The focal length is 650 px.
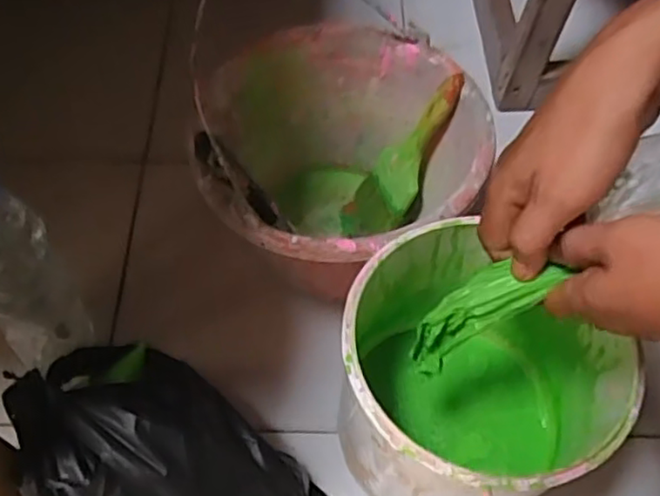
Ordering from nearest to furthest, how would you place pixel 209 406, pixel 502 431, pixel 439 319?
1. pixel 439 319
2. pixel 209 406
3. pixel 502 431

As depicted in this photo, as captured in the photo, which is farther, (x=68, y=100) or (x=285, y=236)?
(x=68, y=100)

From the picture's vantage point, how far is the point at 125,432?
0.397 m

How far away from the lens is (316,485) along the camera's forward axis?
1.708ft

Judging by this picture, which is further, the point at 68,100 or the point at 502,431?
the point at 68,100

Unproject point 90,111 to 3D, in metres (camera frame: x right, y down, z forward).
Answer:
(-0.472, -0.269, 1.263)

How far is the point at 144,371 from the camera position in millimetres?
445

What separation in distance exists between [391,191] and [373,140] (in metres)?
0.071

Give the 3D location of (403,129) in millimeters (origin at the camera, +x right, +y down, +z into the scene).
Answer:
(70, -114, 636)

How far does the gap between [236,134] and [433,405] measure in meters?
0.298

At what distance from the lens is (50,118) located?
1223 mm

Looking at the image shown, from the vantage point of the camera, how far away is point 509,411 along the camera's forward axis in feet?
1.811

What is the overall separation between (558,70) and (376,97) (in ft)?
0.743

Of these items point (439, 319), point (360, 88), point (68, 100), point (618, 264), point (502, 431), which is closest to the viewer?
point (618, 264)

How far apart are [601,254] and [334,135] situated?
0.393 metres

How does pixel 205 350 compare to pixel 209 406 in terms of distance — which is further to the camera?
pixel 205 350

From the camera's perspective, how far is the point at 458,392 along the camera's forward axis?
1.850ft

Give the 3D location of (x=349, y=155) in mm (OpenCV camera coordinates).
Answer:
(19, -96, 685)

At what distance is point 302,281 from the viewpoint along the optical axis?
1.966ft

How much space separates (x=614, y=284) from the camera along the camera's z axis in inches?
12.45

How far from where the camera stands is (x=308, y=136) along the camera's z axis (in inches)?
26.10

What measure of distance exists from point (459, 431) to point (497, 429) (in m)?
0.032

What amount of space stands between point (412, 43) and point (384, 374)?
0.953 feet
